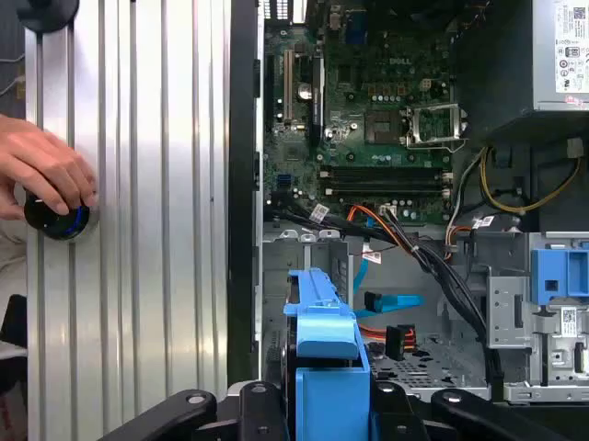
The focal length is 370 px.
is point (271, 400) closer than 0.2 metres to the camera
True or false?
true
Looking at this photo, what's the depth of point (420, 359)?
39.9 centimetres
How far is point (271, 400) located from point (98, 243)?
43.2 centimetres
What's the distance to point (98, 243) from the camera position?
46.1 centimetres
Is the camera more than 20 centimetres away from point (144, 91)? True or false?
true
